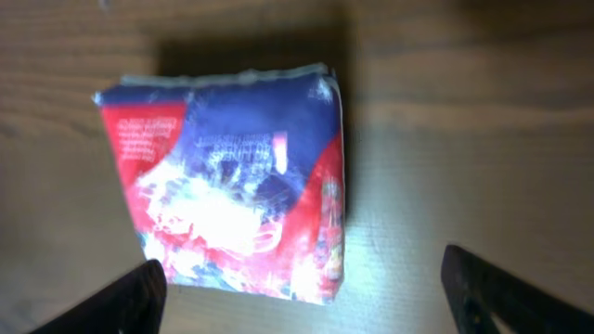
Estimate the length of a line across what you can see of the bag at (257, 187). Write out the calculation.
Physical size ≈ 12.3 cm
Opposite edges: (125, 196), (343, 182)
Size in the image = sqrt((343 - 125)^2 + (196 - 182)^2) = 218 px
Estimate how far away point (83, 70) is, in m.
0.218
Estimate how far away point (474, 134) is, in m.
0.167
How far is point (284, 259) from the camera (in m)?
0.160
